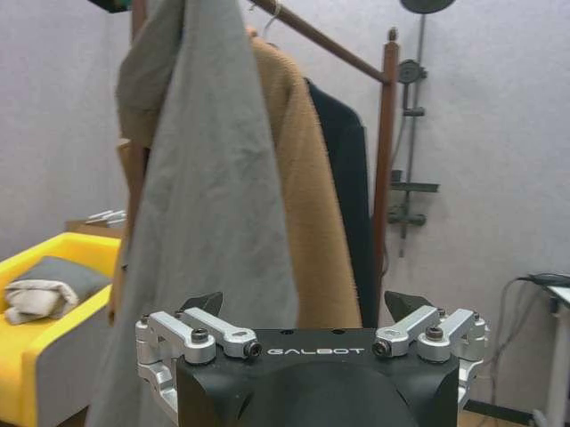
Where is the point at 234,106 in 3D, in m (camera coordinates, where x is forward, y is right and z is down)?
(0.262, -0.039, -0.084)

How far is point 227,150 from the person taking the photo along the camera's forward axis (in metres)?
0.257

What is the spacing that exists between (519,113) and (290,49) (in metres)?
1.185

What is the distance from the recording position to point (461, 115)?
170.0cm

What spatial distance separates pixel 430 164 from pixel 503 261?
1.912 ft

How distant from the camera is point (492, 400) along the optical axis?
1720 millimetres

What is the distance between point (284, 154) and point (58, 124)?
2.370m

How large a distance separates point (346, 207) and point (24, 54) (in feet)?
7.568

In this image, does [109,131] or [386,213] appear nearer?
[386,213]

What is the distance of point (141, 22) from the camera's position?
42.6 cm

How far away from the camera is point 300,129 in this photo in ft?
1.101

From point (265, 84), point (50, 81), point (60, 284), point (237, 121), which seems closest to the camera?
point (237, 121)

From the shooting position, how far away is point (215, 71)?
0.852 ft

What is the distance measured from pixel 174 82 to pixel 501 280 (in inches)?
72.58

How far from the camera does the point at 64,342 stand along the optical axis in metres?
1.226

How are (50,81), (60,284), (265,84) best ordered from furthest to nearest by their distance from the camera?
(50,81), (60,284), (265,84)

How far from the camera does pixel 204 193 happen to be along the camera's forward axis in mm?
255

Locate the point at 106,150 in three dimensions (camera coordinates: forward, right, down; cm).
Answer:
(250.0, -129.8, -48.9)

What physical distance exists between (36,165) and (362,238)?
2.252 metres

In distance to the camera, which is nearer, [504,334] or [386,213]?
[386,213]

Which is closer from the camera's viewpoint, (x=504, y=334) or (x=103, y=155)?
(x=504, y=334)

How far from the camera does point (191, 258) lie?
0.833ft

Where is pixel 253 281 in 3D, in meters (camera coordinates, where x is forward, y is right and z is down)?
(0.275, -0.027, 0.049)
